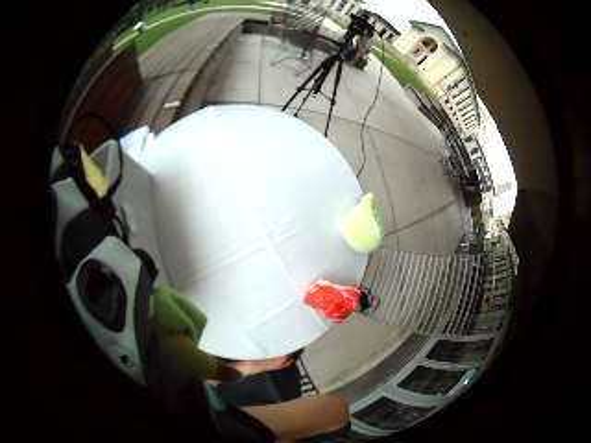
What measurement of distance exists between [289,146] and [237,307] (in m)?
0.471

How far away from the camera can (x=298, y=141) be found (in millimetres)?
421

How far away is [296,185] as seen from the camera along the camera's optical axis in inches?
15.21

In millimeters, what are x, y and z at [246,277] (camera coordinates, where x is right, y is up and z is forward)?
(-128, -155, 304)

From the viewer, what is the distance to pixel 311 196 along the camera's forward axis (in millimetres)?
393

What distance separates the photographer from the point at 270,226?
1.133ft

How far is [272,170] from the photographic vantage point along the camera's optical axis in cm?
37.5

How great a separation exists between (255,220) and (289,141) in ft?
0.882

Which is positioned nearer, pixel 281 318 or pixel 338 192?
pixel 281 318

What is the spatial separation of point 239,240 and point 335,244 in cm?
25.7

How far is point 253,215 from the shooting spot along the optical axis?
339 mm

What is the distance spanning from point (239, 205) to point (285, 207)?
119 mm

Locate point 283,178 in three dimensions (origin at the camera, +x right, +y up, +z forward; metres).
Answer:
(-0.046, 0.098, 0.380)

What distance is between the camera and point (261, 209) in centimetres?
34.7

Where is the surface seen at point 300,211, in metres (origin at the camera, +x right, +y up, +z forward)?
(0.000, 0.005, 0.375)

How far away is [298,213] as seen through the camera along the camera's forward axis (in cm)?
37.2

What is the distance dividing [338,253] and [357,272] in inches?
3.70

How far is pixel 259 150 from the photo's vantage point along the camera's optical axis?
37.6 cm

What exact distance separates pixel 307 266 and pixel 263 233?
143 mm

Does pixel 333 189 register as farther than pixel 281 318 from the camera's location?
Yes
